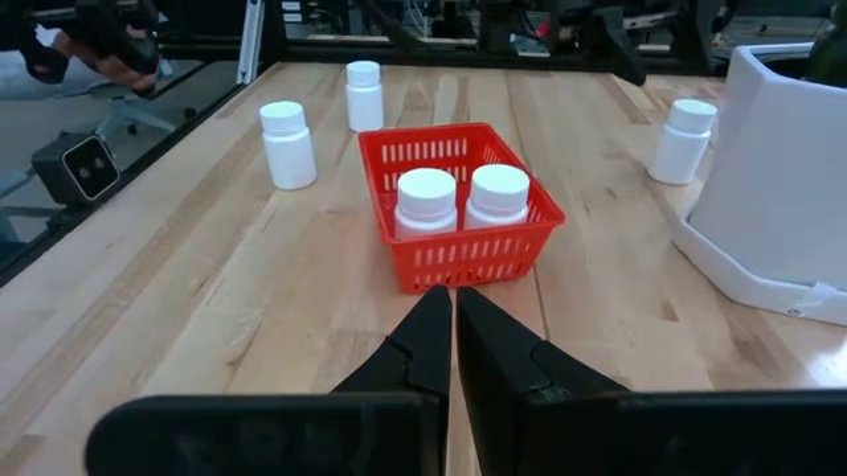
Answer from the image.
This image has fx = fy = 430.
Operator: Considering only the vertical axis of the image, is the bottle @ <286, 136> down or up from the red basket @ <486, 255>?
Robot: up
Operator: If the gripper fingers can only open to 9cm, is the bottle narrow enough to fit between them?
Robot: Yes.
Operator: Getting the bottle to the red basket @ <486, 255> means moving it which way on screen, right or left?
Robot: right
